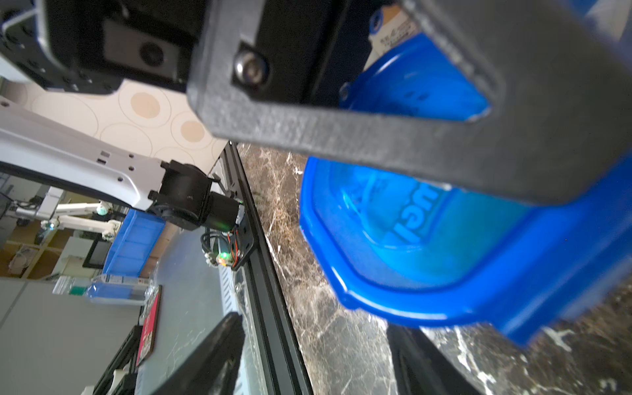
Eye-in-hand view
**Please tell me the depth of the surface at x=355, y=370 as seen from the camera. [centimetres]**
19.6

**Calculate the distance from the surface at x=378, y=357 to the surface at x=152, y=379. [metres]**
0.535

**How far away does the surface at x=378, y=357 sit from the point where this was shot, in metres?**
0.187

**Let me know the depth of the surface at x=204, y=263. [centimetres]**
48.3

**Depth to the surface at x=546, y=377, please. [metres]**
0.124

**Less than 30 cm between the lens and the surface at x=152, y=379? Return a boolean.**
false

